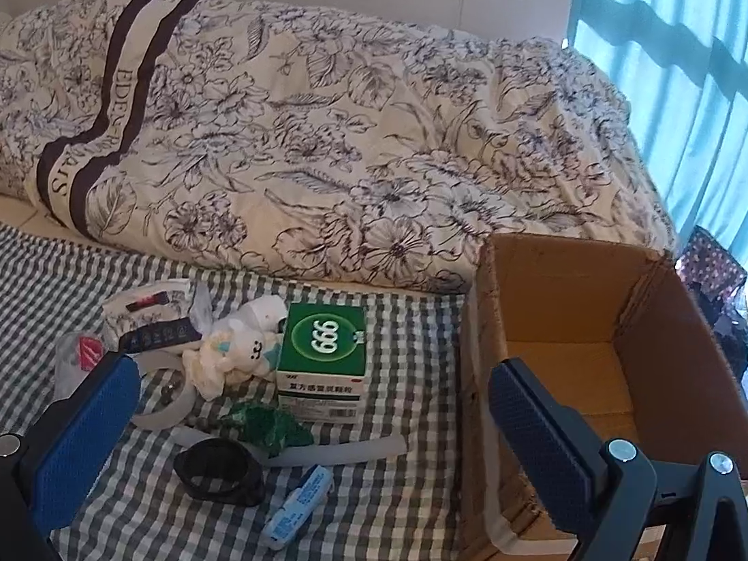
In this wrist-camera shot, is the cardboard box seen at (x=605, y=324) to the right or the left of the green-and-white carton seen at (x=321, y=373)?
=> right
Is the green-and-white carton seen at (x=321, y=373) narrower than a width of 200mm? Yes or no?
=> yes
